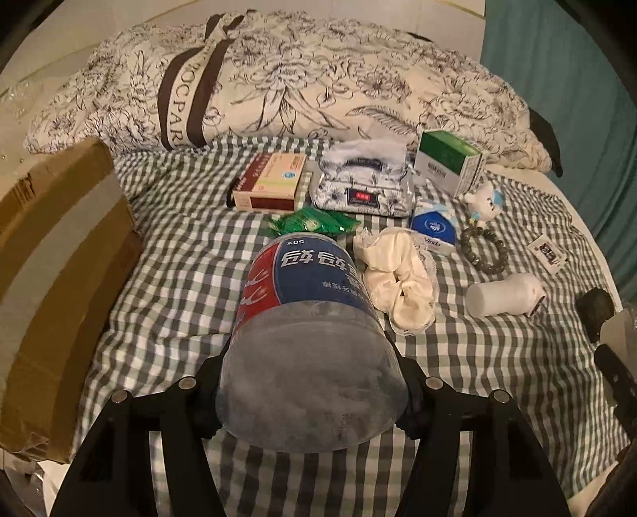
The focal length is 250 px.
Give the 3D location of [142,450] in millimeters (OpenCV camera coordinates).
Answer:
(-55, 60, 44)

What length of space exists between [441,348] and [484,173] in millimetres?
358

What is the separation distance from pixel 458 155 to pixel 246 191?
0.283 meters

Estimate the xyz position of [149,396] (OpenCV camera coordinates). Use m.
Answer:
(-0.059, 0.048, 0.061)

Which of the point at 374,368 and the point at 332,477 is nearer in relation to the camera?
the point at 374,368

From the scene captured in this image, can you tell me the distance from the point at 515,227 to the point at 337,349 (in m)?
0.381

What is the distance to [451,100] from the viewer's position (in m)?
0.388

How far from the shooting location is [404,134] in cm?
39.3

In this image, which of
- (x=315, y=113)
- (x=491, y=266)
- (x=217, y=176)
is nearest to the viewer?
(x=491, y=266)

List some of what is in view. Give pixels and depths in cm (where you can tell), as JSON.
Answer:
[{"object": "bead bracelet", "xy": [483, 251]}, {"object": "white plug", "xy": [505, 295], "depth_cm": 18.1}, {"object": "green packet", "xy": [311, 223], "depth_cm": 22.5}, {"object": "checked sheet", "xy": [191, 275], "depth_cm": 21.3}, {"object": "clear plastic jar", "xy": [309, 343]}, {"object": "tissue pack", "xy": [365, 187], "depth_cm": 28.0}]

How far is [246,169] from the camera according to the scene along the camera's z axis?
11.65 inches

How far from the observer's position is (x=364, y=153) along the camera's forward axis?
0.262 meters

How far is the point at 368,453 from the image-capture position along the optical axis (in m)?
0.123

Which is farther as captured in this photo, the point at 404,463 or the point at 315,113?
the point at 315,113

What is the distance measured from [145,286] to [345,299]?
0.216 metres

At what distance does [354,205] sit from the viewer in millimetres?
265

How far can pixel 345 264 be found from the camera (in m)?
0.113

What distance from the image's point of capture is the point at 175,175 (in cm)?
33.9
